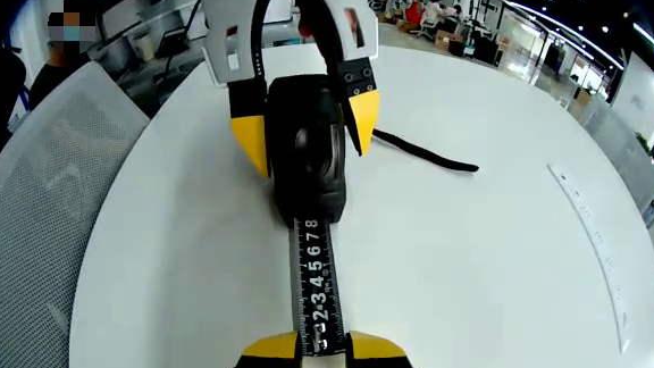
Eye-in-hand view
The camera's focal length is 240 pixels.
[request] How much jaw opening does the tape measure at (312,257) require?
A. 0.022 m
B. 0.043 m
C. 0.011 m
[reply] A
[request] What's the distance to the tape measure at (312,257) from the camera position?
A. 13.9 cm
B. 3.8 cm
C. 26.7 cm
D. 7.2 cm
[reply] A
